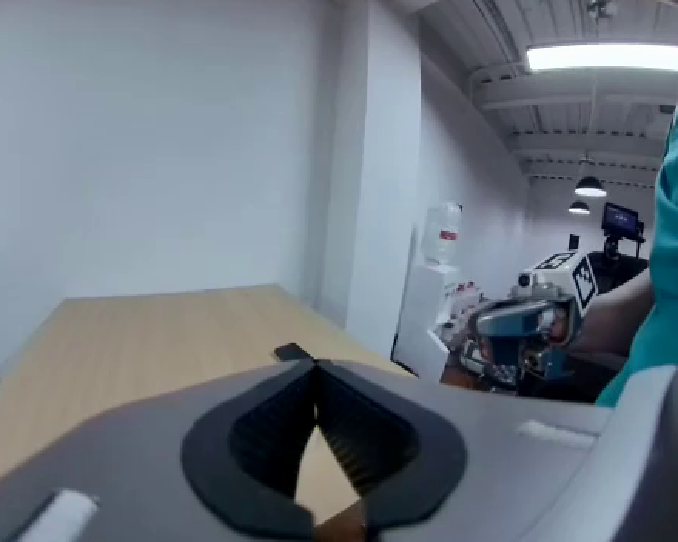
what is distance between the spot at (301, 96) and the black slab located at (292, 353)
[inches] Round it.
It comes to 46 inches.

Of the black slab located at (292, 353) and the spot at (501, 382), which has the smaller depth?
The black slab located at (292, 353) is closer to the camera.

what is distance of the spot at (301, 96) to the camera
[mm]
The camera is 989 millimetres from the spot at (301, 96).

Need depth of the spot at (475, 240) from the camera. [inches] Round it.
The spot at (475, 240) sits about 113 inches away.

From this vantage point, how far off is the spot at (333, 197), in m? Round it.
That's 1.24 metres.

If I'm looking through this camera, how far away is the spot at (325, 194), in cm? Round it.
The spot at (325, 194) sits about 125 centimetres away.

